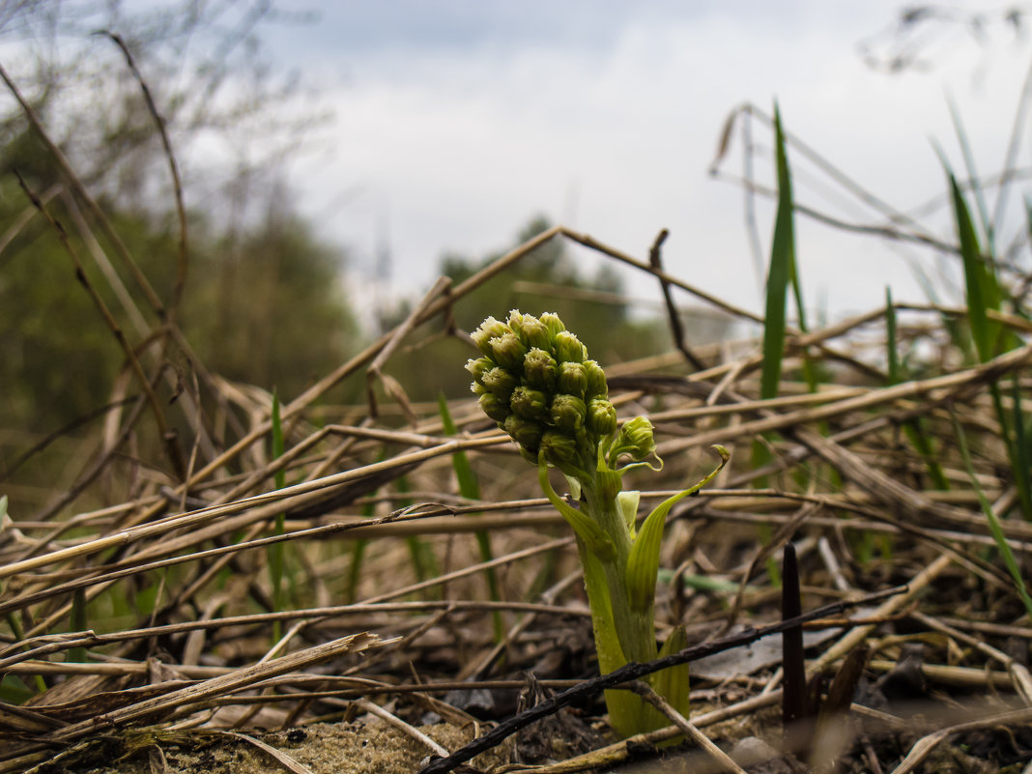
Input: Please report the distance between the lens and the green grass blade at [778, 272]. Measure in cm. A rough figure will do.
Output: The green grass blade at [778, 272] sits about 32 centimeters away.
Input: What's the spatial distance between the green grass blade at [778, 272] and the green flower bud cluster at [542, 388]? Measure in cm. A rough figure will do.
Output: 14 centimeters
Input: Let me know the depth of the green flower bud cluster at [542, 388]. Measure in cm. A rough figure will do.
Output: 22 centimeters or so.
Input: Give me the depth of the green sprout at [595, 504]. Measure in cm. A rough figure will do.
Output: The green sprout at [595, 504] sits about 22 centimeters away.
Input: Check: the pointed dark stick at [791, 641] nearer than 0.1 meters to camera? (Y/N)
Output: N
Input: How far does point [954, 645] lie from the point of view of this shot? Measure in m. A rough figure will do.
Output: 0.28 meters or so.
